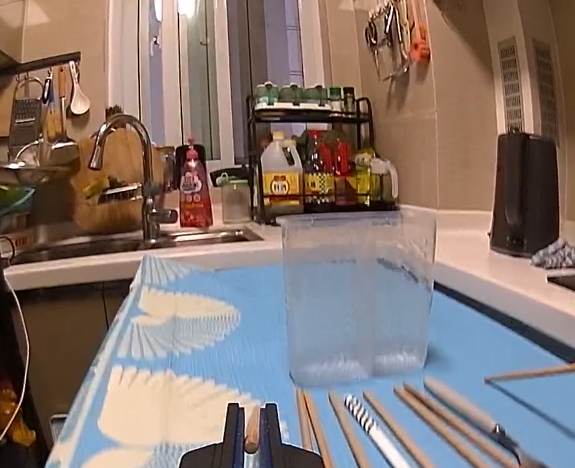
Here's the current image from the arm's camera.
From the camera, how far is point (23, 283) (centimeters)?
About 72 centimeters
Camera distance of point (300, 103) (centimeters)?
About 127 centimeters
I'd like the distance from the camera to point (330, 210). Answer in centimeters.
About 129 centimeters
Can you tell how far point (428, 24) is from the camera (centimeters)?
About 98 centimeters
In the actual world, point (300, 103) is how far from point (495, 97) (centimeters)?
About 59 centimeters
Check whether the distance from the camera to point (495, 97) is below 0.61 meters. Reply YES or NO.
NO
